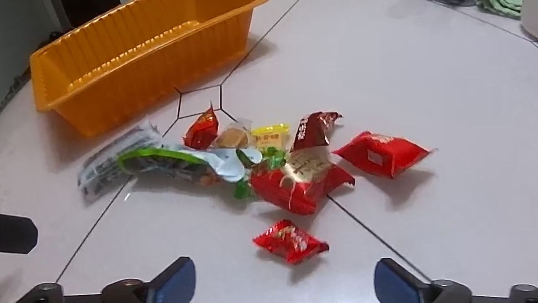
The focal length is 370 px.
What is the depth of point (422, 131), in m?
0.305
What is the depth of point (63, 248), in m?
0.270
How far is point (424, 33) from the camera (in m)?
0.424
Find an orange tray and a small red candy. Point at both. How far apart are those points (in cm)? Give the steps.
Orange tray: pixel (86, 91), depth ≈ 32.0 cm
Small red candy: pixel (283, 240), depth ≈ 23.1 cm
Offset in the image plane ≈ 22.7 cm
Depth offset = 32.0 − 23.1 = 8.9 cm
Straight-line distance = √(offset in the image plane² + depth offset²) = √(22.7² + 8.9²) = 24.4 cm
